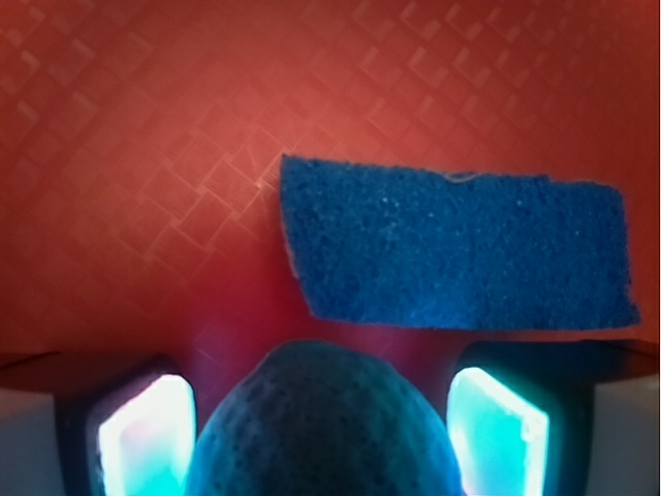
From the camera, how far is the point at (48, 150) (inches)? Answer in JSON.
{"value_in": 3.1}
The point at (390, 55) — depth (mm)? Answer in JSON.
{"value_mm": 90}
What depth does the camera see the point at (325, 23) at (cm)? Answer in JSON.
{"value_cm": 8.8}
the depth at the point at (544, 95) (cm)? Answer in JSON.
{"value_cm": 9.6}
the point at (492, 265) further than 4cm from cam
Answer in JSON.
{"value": true}
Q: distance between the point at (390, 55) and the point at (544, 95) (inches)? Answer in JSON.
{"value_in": 1.9}
